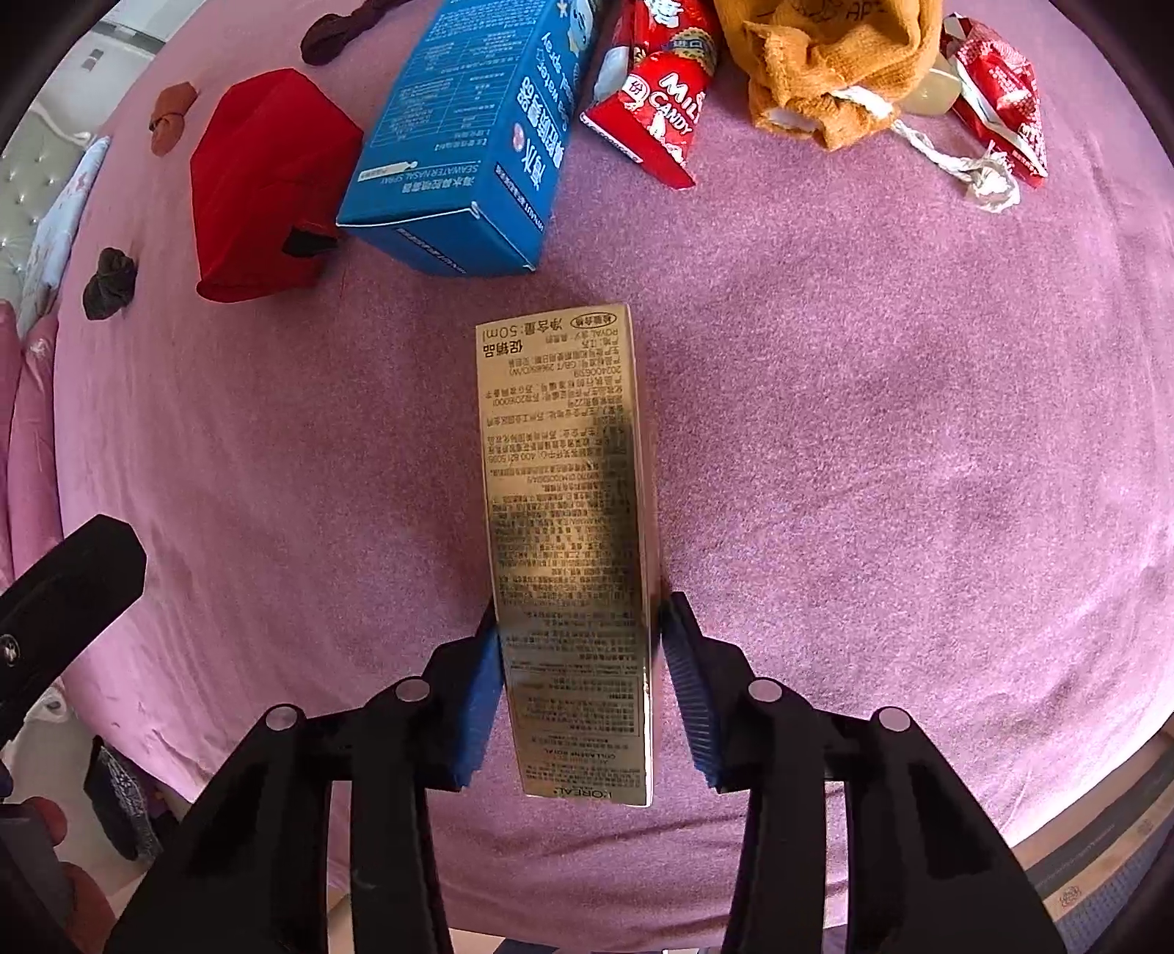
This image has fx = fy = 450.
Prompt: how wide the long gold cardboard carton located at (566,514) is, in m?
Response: 0.04 m.

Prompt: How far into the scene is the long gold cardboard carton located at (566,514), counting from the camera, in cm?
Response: 10 cm.

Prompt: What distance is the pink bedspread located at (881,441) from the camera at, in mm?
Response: 95 mm.

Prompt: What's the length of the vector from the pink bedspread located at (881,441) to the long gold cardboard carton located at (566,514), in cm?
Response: 8 cm.

